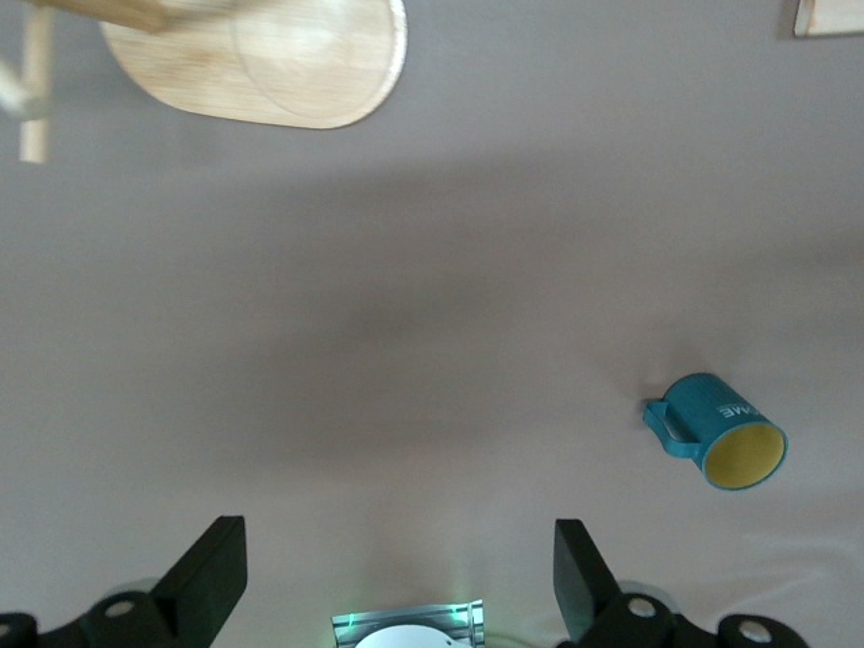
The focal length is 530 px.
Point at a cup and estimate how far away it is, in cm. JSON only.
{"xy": [714, 436], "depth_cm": 47.3}
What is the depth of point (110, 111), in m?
0.40
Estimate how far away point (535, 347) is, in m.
0.52
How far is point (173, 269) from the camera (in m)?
0.46
